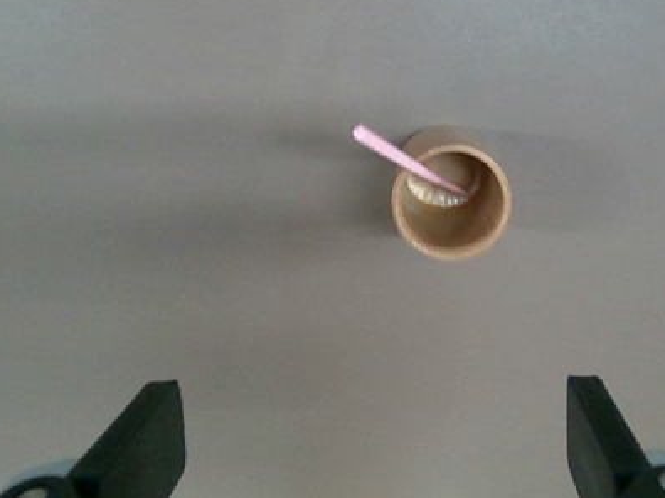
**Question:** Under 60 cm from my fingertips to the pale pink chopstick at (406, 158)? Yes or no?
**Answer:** Yes

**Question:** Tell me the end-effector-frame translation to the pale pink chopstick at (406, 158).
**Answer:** Right by 0.6 cm; up by 2.4 cm; forward by 27.3 cm

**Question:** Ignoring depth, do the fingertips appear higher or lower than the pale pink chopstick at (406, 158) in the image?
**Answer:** Lower

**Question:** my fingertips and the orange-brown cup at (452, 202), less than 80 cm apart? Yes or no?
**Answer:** Yes

